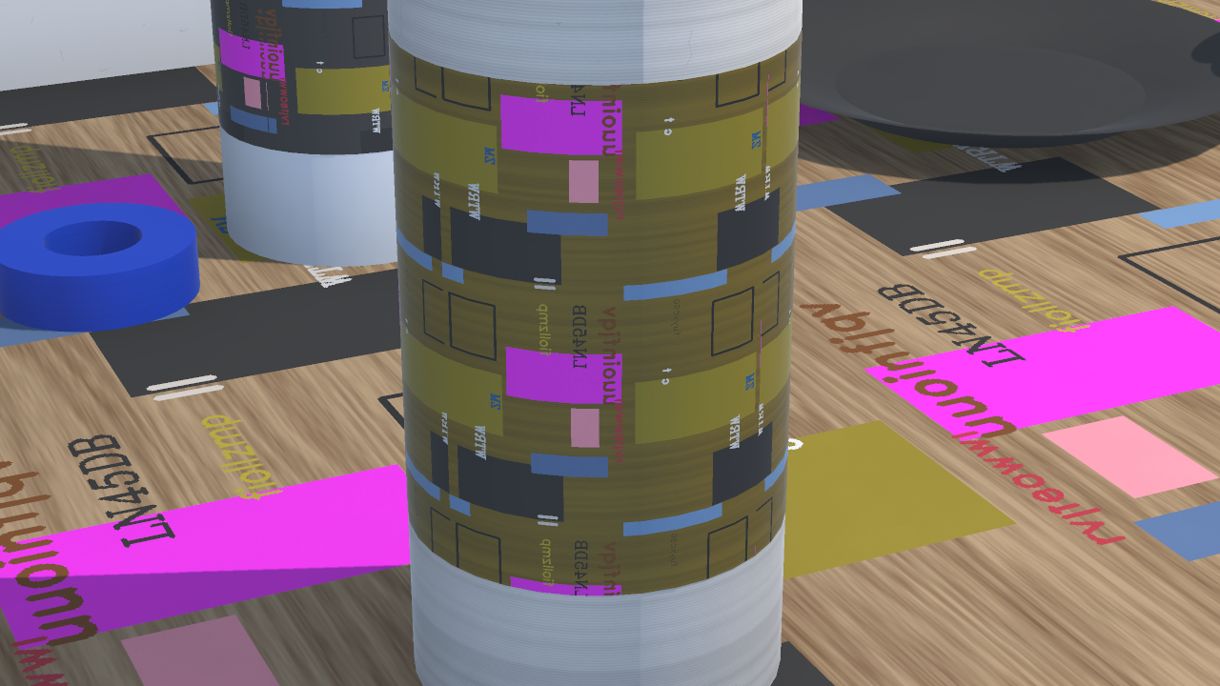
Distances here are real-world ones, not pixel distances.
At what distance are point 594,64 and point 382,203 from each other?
13.07 inches

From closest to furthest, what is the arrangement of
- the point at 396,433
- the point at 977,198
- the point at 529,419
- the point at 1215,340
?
1. the point at 529,419
2. the point at 396,433
3. the point at 1215,340
4. the point at 977,198

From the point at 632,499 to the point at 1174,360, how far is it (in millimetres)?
278

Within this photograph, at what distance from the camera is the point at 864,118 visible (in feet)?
2.827

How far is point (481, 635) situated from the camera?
1.678ft

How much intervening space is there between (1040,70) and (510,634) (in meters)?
0.538

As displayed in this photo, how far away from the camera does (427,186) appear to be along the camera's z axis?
0.478 meters

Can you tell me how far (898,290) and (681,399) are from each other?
0.953 feet

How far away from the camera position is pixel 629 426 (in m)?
0.482

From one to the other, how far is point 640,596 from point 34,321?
306mm

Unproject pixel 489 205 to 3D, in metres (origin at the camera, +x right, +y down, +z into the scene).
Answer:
(-0.024, -0.028, 0.468)

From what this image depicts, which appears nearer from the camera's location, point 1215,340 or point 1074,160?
point 1215,340

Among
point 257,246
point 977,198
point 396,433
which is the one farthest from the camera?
point 977,198

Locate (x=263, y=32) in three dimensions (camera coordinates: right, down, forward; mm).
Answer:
(-113, -101, 752)

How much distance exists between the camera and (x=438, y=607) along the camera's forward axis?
0.520m

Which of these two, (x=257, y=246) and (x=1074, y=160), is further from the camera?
(x=1074, y=160)

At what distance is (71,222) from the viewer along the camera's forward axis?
76.5cm

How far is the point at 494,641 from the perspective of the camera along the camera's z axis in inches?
20.08

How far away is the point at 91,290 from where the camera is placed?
724 millimetres

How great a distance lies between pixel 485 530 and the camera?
49.9 centimetres

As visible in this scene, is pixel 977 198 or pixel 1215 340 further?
pixel 977 198

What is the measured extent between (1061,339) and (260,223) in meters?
0.270

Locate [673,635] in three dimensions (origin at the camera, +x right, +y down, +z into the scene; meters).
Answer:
(0.014, 0.064, 0.506)
